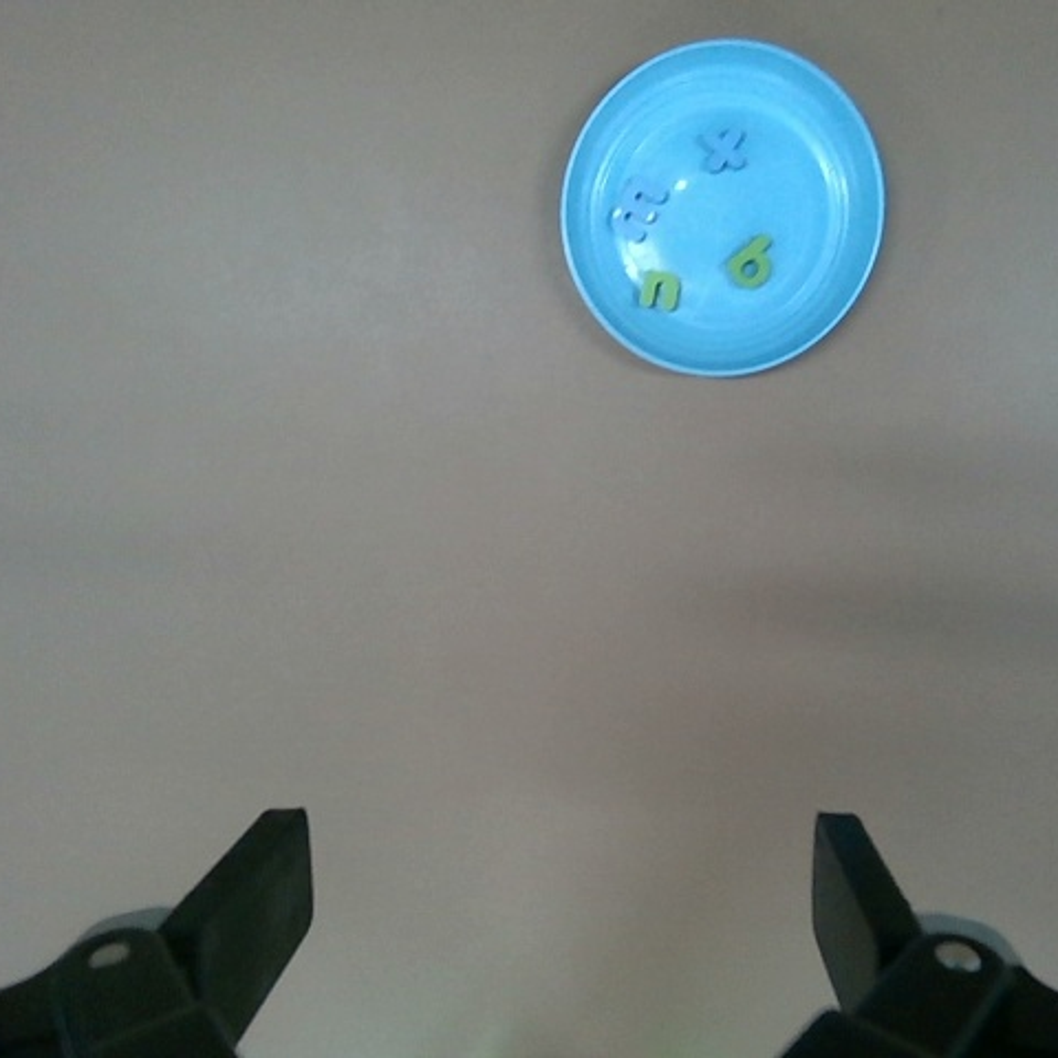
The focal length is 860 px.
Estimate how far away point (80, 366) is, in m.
0.595
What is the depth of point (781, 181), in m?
0.543
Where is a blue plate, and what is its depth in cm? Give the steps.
Location: (724, 181)
Edges: (563, 208), (882, 208)
Span in pixels = 882 − 563 = 319 px
True span ≈ 19.8 cm
Distance = focal length × true span / span in pixels = 860 × 19.8 / 319 = 53.4 cm
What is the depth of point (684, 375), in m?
0.574
